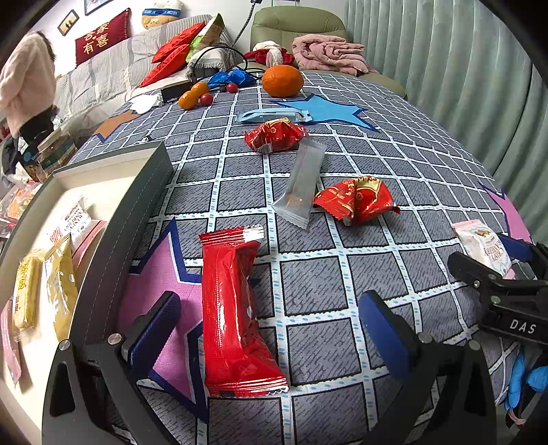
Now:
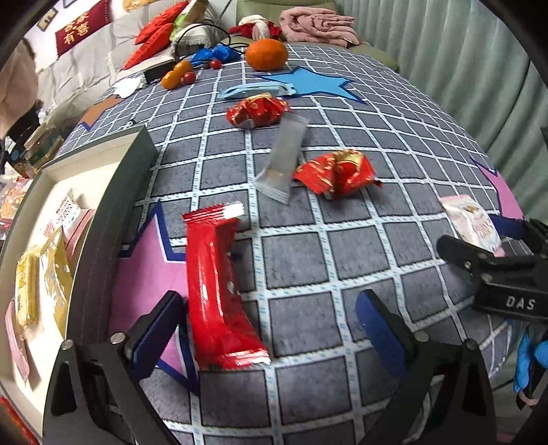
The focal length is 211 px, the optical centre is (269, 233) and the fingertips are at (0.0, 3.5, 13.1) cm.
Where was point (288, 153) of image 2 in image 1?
[307, 178]
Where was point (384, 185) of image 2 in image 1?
[400, 212]
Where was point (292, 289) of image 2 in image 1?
[311, 315]
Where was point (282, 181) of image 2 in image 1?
[301, 206]
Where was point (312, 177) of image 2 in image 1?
[332, 202]
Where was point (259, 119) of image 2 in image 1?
[277, 144]
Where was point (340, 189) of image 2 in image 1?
[360, 215]
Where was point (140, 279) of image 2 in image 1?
[150, 297]
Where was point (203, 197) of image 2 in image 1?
[220, 218]
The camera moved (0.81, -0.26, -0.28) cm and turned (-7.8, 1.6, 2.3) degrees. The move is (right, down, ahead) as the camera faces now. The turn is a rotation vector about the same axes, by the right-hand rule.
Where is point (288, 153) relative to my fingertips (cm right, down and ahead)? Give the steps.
In image 1: (307, 178)
Lens distortion: small
Corrected for the turn = (307, 178) rotated by (7.8, -1.6, -2.3) degrees = (300, 145)
Shift in x = 300 − 288 = 12 px
Pixels from centre = 300 − 269 = 31 px
Depth = (focal length × move right − pixels from centre × move ahead) / shift = (211 × 0.81 − 31 × (-0.28)) / 12 = (170.91 − (-8.68)) / 12 = 179.59 / 12 = 15.0 cm
Right of the camera ≈ 1.4 cm
Down from the camera ≈ -6.1 cm
Offset = (right, down, depth) − fingertips = (1.4, -6.1, 15.0) − (0.0, 3.5, 13.1) = (1.4, -9.6, 1.9) cm
Is that point where the fingertips would close? no
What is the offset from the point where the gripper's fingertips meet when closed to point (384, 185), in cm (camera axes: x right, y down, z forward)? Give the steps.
In image 1: (400, 212)
Lens distortion: too large to triangulate
Estimated depth ≈ 15.2 cm
Right of the camera ≈ 9.5 cm
Down from the camera ≈ -4.0 cm
Offset = (right, down, depth) − fingertips = (9.5, -4.0, 15.2) − (0.0, 3.5, 13.1) = (9.5, -7.5, 2.1) cm
Is that point where the fingertips would close? no
